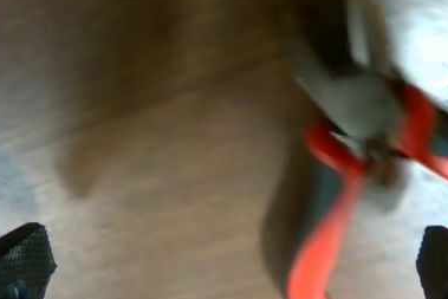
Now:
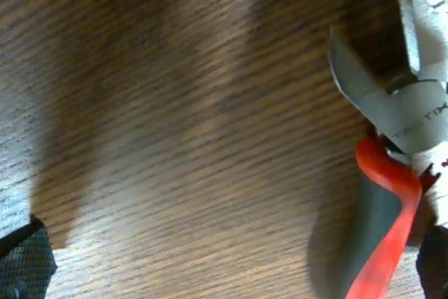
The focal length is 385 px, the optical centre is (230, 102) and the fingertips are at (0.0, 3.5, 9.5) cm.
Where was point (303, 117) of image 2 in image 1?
[263, 100]
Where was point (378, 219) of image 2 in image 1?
[324, 195]
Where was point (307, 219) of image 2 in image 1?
[264, 197]
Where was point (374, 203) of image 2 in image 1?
[321, 182]
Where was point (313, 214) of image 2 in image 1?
[269, 192]
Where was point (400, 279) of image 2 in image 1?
[345, 261]
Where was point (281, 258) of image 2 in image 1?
[239, 234]
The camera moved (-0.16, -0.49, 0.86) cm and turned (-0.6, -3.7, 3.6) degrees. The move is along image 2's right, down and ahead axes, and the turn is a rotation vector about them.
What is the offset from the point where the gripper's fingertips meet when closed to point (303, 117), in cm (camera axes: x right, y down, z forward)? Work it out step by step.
Same point in image 1: (263, 100)
Lens distortion: small
Corrected for the turn = (263, 100) rotated by (0.6, 3.7, -3.6) degrees = (288, 93)
Disparity in y = 93 - 117 = -24 px
Pixels from centre = 93 - 102 = -9 px
Depth = (focal length × move down - pixels from centre × move ahead) / disparity = (385 × (-0.49) - (-9) × 0.86) / (-24) = (-188.65 - (-7.74)) / (-24) = -180.91 / (-24) = 7.5 cm
Right of the camera = (x - centre x) × depth / focal length = (303 - 230) × 7.5 / 385 = 1.4 cm
Down from the camera = (y - centre y) × depth / focal length = (117 - 102) × 7.5 / 385 = 0.3 cm
Offset = (right, down, depth) - fingertips = (1.4, 0.3, 7.5) - (0.0, 3.5, 9.5) = (1.4, -3.2, -2.0) cm
Between the fingers? no
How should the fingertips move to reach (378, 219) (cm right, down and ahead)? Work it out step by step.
Same point in image 1: (324, 195)
Lens distortion: small
Corrected for the turn = (324, 195) rotated by (0.6, 3.7, -3.6) degrees = (356, 185)
Disparity in y = 185 - 219 = -34 px
Pixels from centre = 185 - 102 = 83 px
Depth = (focal length × move down - pixels from centre × move ahead) / disparity = (385 × (-0.49) - 83 × 0.86) / (-34) = (-188.65 - 71.38) / (-34) = -260.03 / (-34) = 7.6 cm
Right of the camera = (x - centre x) × depth / focal length = (378 - 230) × 7.6 / 385 = 2.9 cm
Down from the camera = (y - centre y) × depth / focal length = (219 - 102) × 7.6 / 385 = 2.3 cm
Offset = (right, down, depth) - fingertips = (2.9, 2.3, 7.6) - (0.0, 3.5, 9.5) = (2.9, -1.2, -1.9) cm
Between the fingers? no
